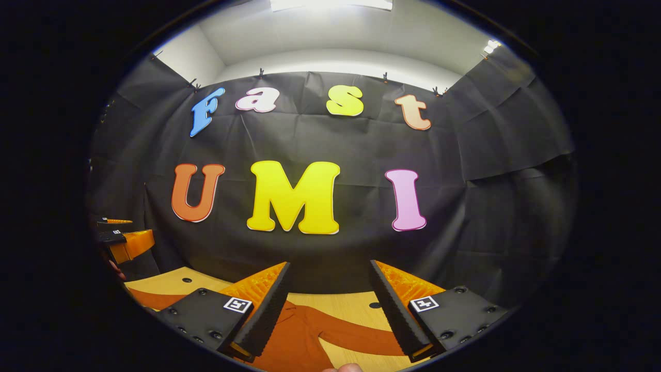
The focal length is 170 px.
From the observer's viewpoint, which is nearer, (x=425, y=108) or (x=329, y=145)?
(x=329, y=145)

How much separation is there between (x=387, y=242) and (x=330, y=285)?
1.052 ft

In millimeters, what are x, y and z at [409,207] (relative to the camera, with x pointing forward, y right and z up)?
(641, 333, -81)

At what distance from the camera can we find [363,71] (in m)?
0.883

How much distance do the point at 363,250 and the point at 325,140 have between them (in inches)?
21.78

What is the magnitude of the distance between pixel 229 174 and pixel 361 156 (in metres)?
0.581

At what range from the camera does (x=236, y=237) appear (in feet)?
1.827

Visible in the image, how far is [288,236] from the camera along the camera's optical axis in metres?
0.580

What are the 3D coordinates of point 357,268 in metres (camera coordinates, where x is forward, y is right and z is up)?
(0.605, 0.109, -0.363)

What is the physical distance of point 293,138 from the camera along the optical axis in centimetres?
69.1

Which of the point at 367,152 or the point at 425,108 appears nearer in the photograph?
the point at 367,152

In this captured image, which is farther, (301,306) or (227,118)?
(227,118)

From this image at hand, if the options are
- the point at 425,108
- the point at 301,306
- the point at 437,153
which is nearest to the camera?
the point at 301,306

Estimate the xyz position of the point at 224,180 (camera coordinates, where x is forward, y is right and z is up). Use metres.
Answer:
(0.597, -0.454, 0.051)

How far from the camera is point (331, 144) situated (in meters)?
0.701

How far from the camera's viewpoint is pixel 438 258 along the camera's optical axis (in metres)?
0.622

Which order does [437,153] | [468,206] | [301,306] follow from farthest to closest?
[437,153] > [468,206] > [301,306]

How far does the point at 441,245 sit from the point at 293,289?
72.3 centimetres

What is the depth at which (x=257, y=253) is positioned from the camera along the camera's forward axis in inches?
22.05

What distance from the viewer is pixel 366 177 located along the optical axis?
664 millimetres

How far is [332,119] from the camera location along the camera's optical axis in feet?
2.447

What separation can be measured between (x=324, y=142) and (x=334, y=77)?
1.881 feet

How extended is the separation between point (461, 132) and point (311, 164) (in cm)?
93.2
